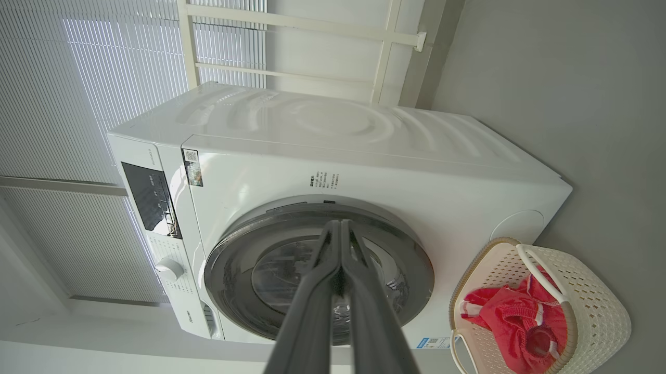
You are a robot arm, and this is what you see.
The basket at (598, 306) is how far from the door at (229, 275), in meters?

Roughly 0.643 m in a straight line.

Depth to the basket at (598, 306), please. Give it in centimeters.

It's 35.3 cm away.

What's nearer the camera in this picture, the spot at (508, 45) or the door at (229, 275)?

the door at (229, 275)

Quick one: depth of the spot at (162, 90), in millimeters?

It's roughly 1219 mm from the lens.

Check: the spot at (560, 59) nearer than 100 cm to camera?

Yes

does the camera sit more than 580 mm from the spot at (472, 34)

Yes

